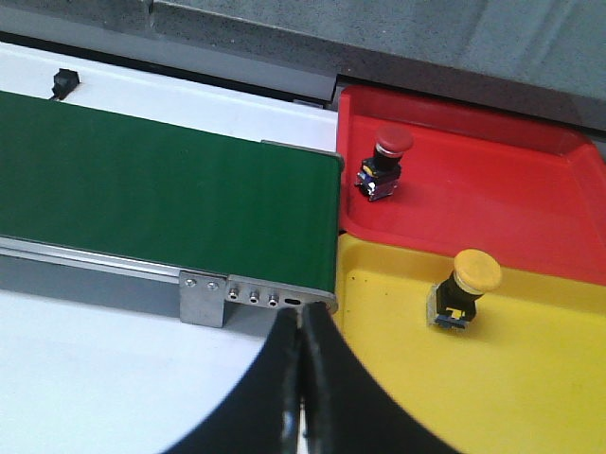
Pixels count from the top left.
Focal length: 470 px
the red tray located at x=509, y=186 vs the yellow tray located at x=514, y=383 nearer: the yellow tray
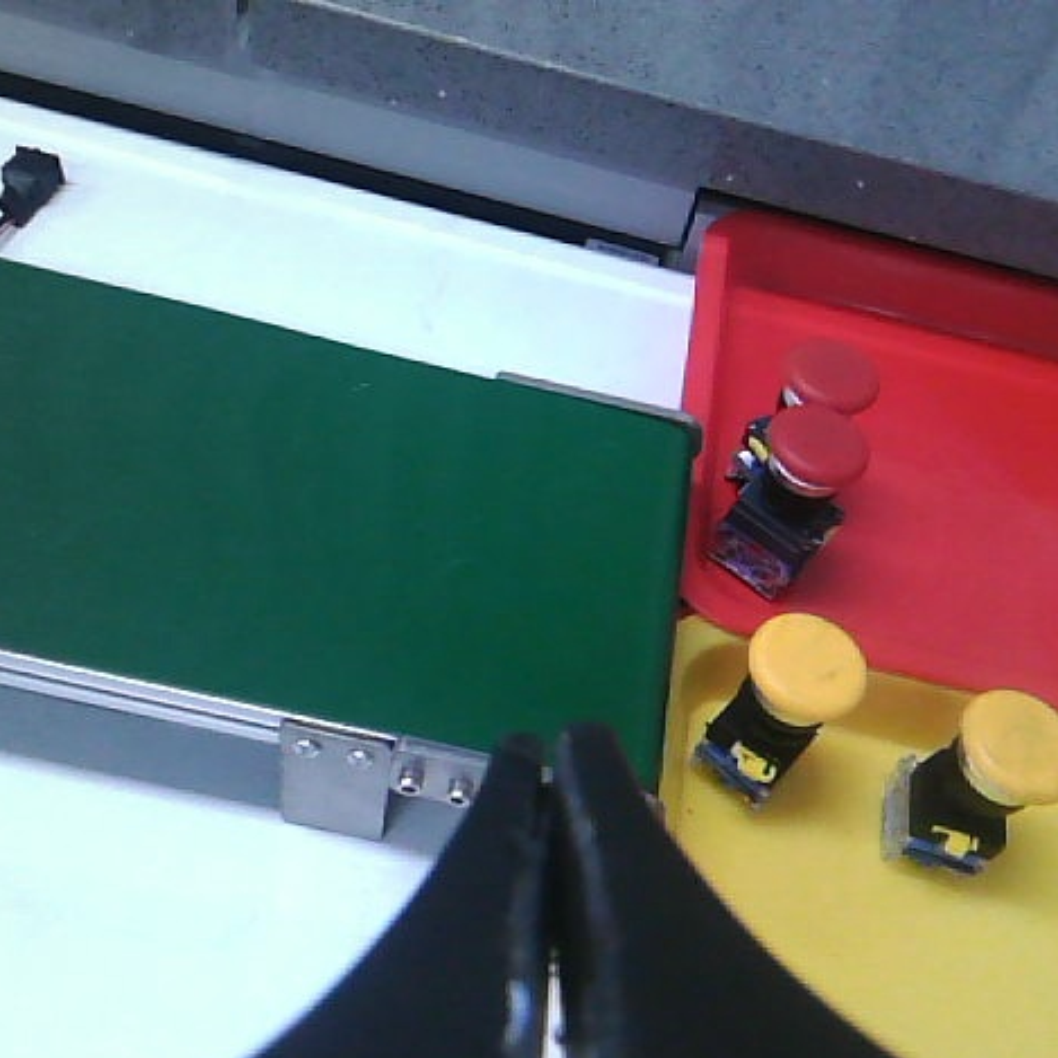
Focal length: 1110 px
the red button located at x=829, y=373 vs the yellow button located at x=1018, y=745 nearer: the yellow button
